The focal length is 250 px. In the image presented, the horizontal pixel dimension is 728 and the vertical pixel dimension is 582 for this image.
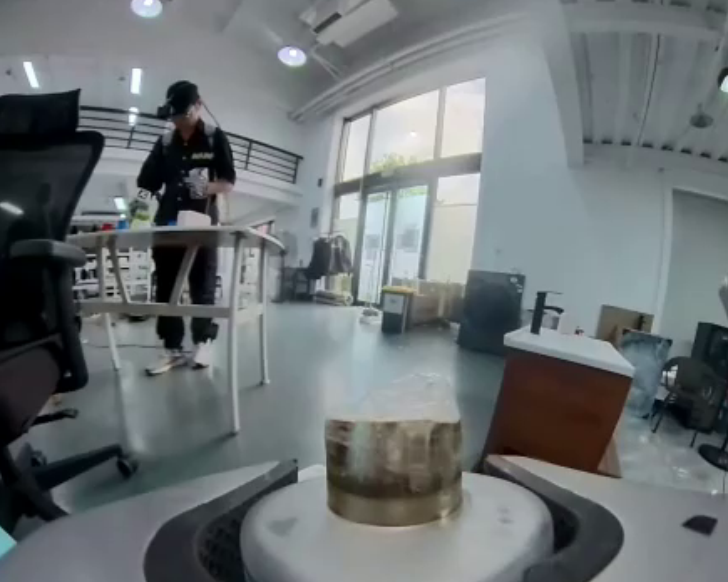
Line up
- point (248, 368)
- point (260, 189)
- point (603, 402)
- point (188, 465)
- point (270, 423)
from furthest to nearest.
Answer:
1. point (260, 189)
2. point (248, 368)
3. point (270, 423)
4. point (188, 465)
5. point (603, 402)

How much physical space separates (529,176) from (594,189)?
819 mm

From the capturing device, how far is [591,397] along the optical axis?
0.522 metres

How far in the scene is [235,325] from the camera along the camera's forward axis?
86.7 centimetres

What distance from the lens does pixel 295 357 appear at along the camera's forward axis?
1.869m

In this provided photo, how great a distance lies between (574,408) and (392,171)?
15.772ft

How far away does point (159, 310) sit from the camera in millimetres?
1006

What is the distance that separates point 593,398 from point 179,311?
5.214ft

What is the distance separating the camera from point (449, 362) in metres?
1.994

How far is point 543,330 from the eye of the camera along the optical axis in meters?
1.037

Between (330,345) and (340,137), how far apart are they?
17.532 ft

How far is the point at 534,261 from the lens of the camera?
270.6 centimetres

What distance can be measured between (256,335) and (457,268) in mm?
2889

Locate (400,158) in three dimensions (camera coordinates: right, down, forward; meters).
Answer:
(0.644, -2.537, 4.599)

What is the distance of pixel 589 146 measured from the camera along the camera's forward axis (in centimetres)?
221.1

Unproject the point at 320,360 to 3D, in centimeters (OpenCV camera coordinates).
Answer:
(-33.2, 51.2, 183.5)

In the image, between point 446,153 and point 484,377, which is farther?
point 446,153

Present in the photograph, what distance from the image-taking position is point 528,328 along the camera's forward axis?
957 mm

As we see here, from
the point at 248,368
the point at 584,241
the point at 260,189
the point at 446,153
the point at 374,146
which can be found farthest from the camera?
the point at 260,189

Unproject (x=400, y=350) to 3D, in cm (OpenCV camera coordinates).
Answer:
(33.8, 54.9, 227.4)

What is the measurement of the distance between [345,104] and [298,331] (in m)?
5.434

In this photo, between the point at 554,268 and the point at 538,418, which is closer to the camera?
the point at 538,418

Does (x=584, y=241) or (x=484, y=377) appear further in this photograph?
(x=584, y=241)
